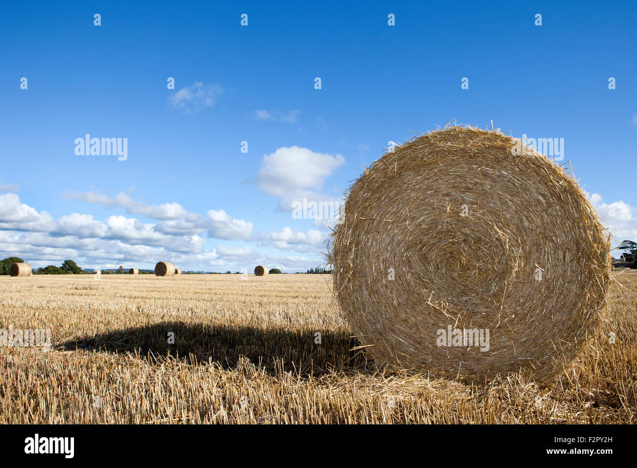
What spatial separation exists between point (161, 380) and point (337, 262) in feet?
7.78

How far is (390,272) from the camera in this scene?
4664mm

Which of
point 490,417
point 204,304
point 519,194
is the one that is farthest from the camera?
point 204,304

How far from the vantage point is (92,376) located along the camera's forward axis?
4383 mm

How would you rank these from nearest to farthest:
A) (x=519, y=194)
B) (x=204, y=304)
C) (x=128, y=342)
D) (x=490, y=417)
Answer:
(x=490, y=417), (x=519, y=194), (x=128, y=342), (x=204, y=304)

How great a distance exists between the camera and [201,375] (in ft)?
14.2

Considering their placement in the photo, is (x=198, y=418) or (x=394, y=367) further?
(x=394, y=367)

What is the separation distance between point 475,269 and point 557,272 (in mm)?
810

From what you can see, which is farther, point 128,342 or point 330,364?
point 128,342

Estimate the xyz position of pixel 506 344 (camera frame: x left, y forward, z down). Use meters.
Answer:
(-2.07, 4.36, 1.22)

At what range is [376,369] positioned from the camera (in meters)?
4.86

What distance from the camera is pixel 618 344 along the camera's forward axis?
17.1 ft

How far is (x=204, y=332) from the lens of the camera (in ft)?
21.9

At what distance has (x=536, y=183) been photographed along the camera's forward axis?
4.22 meters

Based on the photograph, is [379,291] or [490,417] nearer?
[490,417]

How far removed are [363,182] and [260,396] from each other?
268 centimetres

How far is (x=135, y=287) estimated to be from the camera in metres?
16.6

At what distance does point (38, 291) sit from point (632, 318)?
17.8 m

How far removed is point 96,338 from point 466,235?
229 inches

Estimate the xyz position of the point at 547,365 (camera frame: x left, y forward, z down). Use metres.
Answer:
(-2.47, 4.27, 1.42)

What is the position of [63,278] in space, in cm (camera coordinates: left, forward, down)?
(1766, 2750, 308)

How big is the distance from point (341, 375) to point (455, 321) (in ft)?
4.70

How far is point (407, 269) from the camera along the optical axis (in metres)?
4.62
